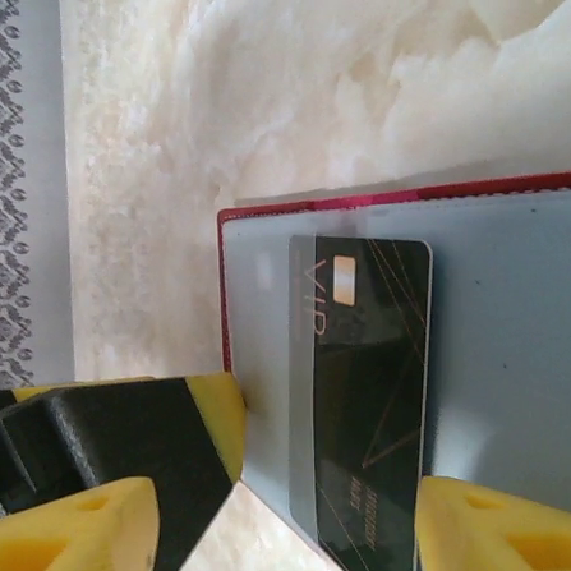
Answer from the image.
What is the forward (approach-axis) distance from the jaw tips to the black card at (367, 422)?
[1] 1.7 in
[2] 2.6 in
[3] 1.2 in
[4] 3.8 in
[3] 1.2 in
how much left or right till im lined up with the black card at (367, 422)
Right 0.8 in
